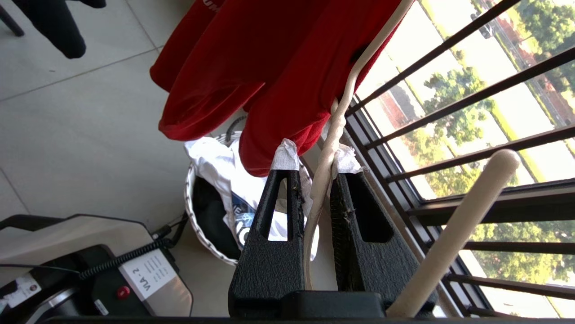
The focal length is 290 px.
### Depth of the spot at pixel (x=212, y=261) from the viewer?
The depth is 1043 mm.

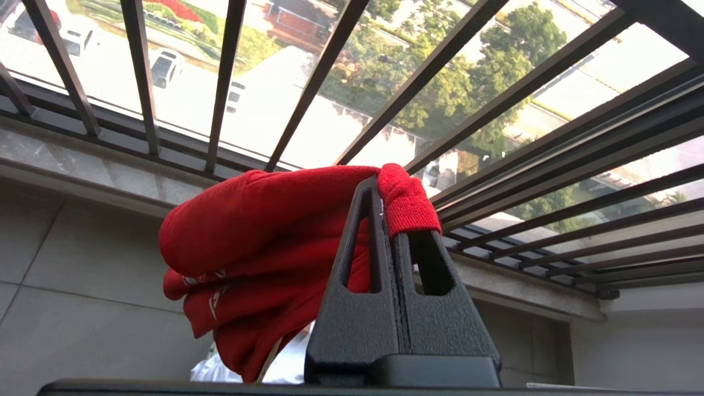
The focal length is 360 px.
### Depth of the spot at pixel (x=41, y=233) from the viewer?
The depth is 1016 mm.

